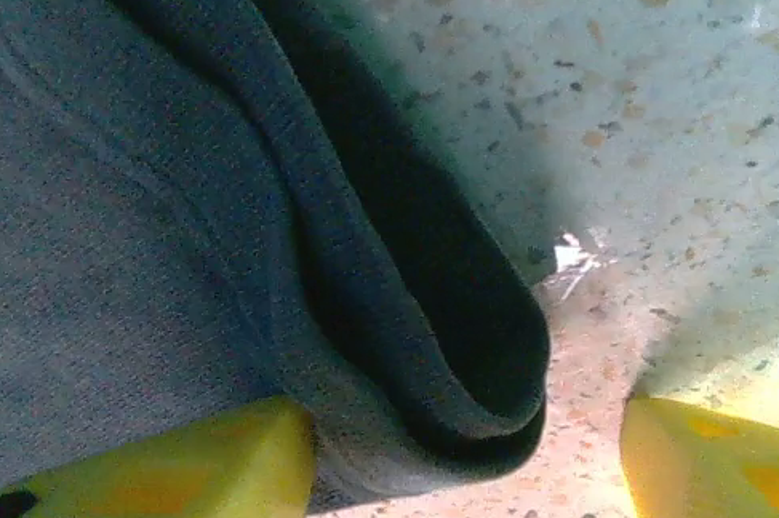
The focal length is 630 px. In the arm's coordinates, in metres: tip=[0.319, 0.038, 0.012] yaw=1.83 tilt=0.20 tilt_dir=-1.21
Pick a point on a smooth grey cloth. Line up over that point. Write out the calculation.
Smooth grey cloth: pixel (186, 242)
Spot straight below the gripper: (469, 425)
Gap right in the picture ≈ -0.036 m
Gap up in the picture ≈ 0.030 m
Picture right, in the arm's axes = (cos(yaw), sin(yaw)) = (cos(1.83), sin(1.83)) = (-0.256, 0.967)
Picture up, in the arm's axes = (-sin(yaw), cos(yaw)) = (-0.967, -0.256)
Move = gap right × picture right + gap up × picture up = -0.036 × (-0.256, 0.967) + 0.030 × (-0.967, -0.256) = (-0.020, -0.042) m
Goal = tip + move = (0.319, 0.038) + (-0.020, -0.042) = (0.299, -0.004) m
Distance to move = √((-0.020)² + (-0.042)²) = 0.047 m
Lined up to begin with (within 0.02 m)? 0.047 ≥ 0.02, so no
